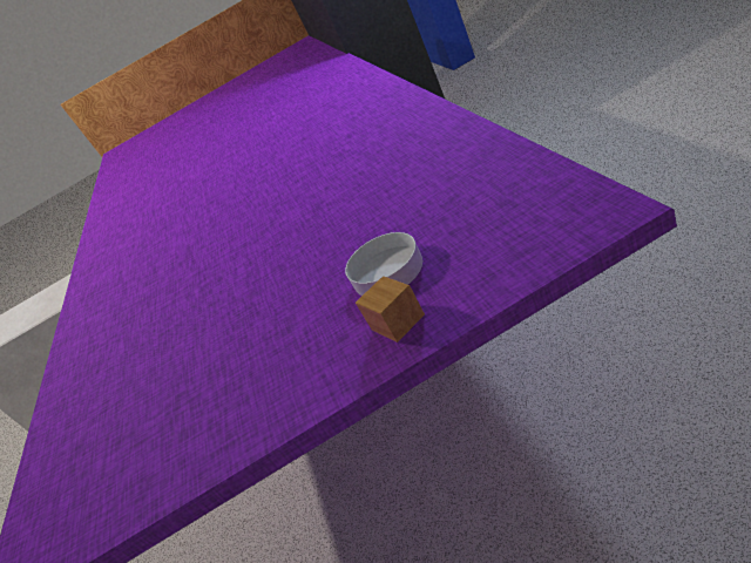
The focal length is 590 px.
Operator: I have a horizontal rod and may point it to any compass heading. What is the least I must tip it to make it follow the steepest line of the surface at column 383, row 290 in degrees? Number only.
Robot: 0
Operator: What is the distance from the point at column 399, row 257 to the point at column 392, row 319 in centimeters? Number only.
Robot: 17
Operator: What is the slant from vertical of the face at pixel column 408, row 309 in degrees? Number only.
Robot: 0
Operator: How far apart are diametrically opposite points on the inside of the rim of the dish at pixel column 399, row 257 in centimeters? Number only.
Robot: 10
